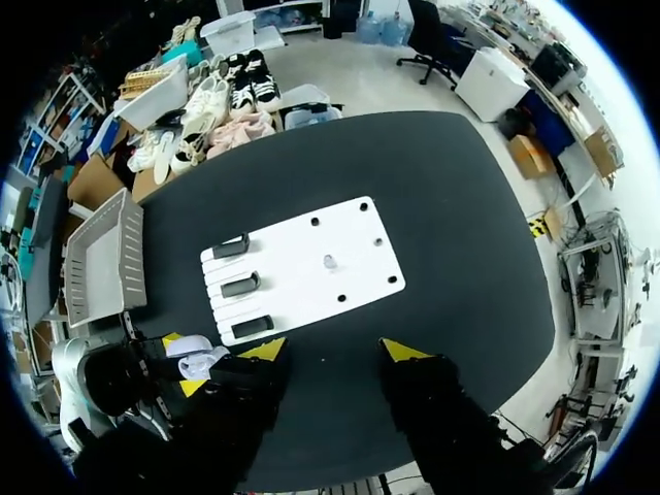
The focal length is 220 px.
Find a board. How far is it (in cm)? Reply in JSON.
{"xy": [351, 290], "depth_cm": 31.5}
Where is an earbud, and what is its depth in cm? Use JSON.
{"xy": [330, 263], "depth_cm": 29.5}
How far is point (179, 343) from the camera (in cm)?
13.6
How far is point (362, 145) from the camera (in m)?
0.373
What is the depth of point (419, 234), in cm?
34.3
